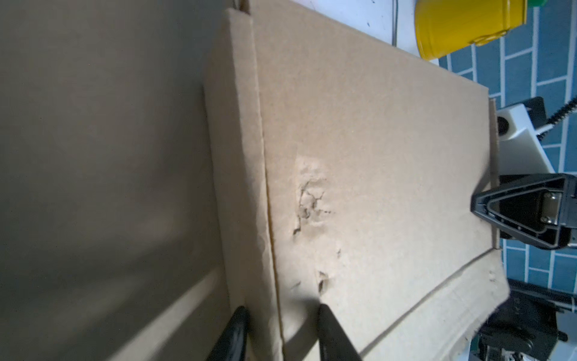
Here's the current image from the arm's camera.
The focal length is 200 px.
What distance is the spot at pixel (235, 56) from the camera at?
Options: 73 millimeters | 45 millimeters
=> 73 millimeters
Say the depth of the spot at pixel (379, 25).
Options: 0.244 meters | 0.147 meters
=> 0.244 meters
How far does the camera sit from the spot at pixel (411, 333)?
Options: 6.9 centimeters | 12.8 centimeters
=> 12.8 centimeters
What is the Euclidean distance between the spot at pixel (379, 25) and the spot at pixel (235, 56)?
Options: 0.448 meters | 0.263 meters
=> 0.263 meters
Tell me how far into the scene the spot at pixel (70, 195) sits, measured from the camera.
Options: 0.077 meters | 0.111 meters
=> 0.077 meters
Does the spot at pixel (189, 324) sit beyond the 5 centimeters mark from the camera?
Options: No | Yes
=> Yes
